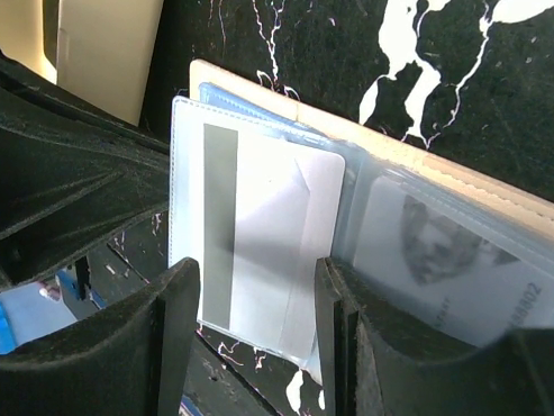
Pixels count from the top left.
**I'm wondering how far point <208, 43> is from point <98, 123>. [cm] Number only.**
4.9

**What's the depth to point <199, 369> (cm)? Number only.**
26.0

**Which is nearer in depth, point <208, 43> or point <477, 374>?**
point <477, 374>

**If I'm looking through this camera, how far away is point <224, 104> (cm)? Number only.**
15.6

